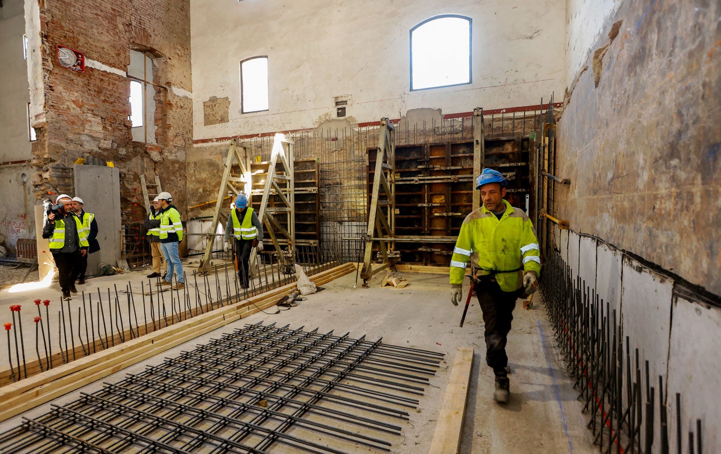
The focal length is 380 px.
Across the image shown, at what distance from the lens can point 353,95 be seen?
33.0 ft

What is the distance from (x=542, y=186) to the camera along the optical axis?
7.30 metres

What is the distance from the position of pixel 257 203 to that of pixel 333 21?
5.31m

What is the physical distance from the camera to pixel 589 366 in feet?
11.0

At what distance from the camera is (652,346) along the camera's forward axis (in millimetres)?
2064

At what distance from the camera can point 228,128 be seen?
11.6 metres

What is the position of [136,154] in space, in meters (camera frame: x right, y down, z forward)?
(-6.14, -1.99, 10.54)

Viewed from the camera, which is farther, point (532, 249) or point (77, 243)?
point (77, 243)

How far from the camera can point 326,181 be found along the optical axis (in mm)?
10398

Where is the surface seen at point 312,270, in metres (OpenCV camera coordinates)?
(-0.97, 0.88, 7.78)

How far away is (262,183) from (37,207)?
4.87 metres

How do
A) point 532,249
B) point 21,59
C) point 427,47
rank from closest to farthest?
point 532,249 < point 427,47 < point 21,59

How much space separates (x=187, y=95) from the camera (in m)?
11.9

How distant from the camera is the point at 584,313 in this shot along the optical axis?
3.07 meters

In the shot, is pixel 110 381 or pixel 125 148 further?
pixel 125 148

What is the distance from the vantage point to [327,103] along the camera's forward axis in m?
10.3

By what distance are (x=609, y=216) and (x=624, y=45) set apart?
125 cm

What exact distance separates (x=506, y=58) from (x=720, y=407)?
8711 mm

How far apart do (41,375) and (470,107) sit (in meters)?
8.82

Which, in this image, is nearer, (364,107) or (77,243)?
(77,243)

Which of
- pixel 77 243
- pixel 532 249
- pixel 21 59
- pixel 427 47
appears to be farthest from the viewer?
pixel 21 59

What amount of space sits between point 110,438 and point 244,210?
4.79m

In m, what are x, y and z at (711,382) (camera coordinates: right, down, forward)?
(1.32, 0.59, 1.45)
